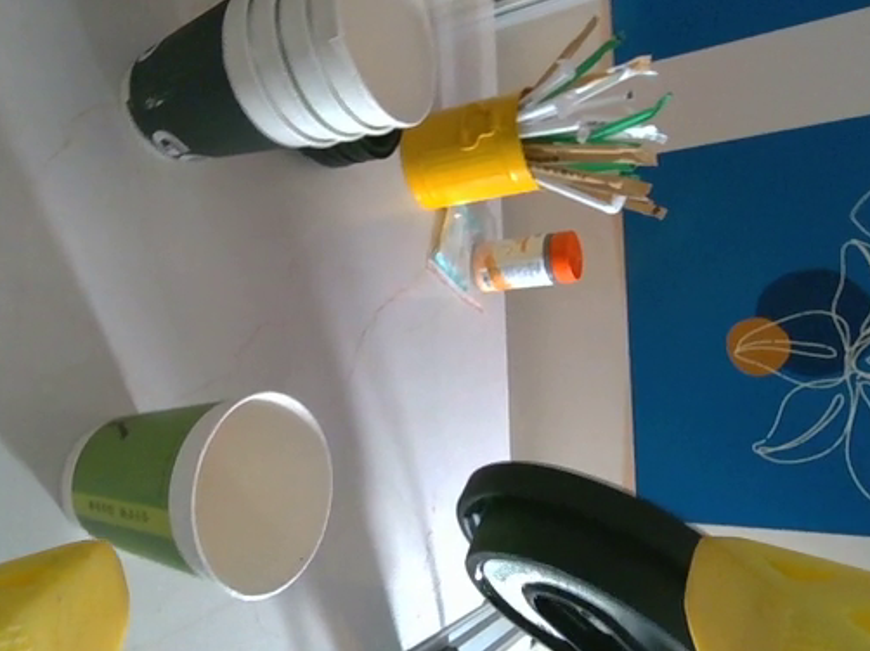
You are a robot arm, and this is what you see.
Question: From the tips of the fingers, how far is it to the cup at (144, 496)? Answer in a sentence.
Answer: The gap between the jaw tips and the cup at (144, 496) is about 21.9 cm.

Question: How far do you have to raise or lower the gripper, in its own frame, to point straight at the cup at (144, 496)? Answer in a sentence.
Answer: For the arm to point straight at the cup at (144, 496), its up/down shift in the gripper frame is 11.6 cm down.

